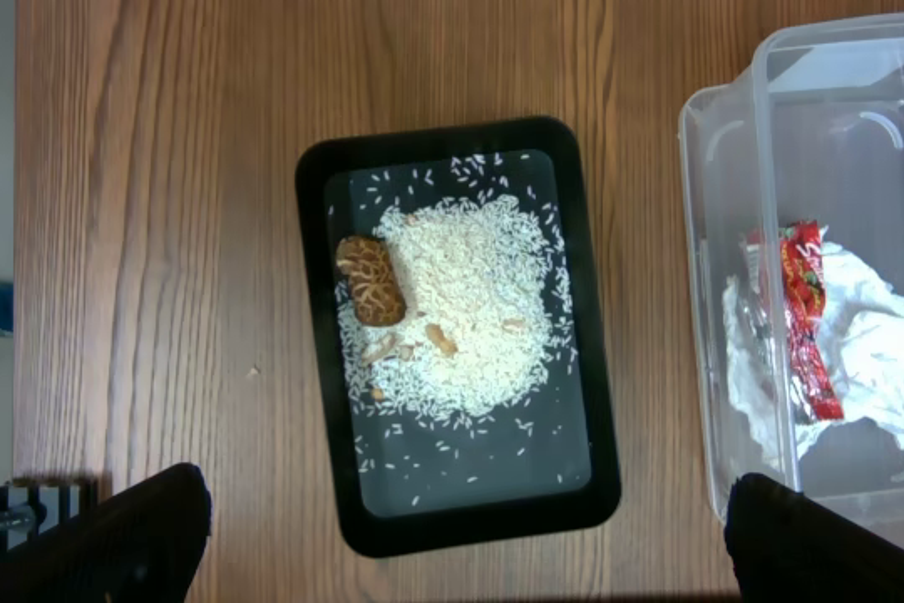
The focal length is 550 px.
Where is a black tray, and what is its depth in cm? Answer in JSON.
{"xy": [605, 486], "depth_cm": 39.4}
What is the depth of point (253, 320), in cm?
38.6
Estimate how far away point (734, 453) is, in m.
0.394
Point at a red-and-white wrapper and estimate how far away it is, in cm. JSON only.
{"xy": [806, 319], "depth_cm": 36.5}
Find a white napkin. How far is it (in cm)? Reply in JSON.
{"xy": [879, 362], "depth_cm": 38.1}
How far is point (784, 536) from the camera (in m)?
0.079
